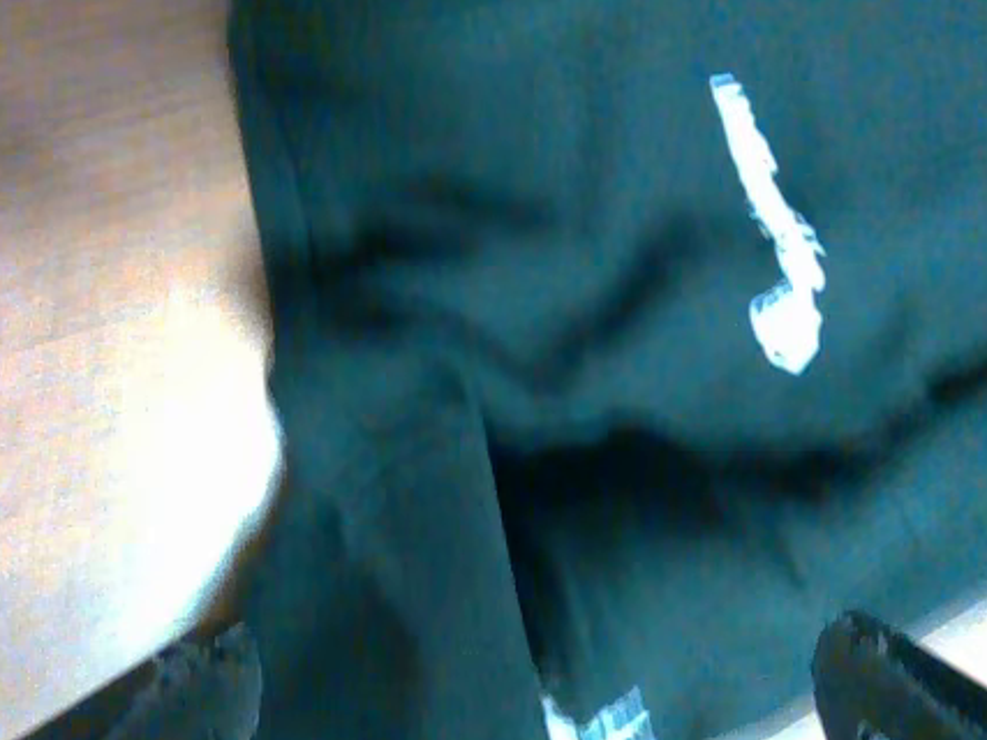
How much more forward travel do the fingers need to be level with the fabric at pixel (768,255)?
The fabric at pixel (768,255) is 16.1 centimeters ahead.
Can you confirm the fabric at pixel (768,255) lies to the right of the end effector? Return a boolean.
true
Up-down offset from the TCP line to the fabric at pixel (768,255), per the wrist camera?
Moving 0.5 centimeters up aligns it.
